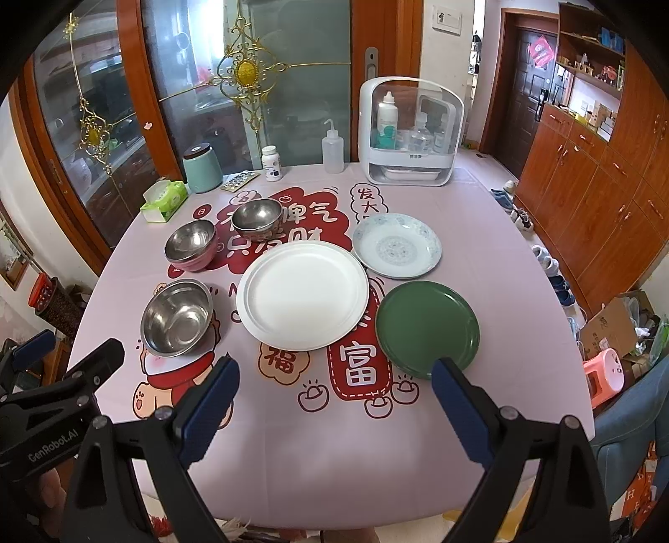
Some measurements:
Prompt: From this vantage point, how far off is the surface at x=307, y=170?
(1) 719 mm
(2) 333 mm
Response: 1

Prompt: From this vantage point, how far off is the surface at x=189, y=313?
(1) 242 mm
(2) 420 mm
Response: 2

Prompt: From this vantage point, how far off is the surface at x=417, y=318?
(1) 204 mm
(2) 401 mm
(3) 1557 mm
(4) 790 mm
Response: 2

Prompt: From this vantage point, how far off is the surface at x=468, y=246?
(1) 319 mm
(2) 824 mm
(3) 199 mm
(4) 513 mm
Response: 4

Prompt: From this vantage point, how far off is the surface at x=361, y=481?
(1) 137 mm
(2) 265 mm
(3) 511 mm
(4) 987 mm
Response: 2

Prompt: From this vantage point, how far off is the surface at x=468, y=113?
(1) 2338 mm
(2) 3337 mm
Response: 1

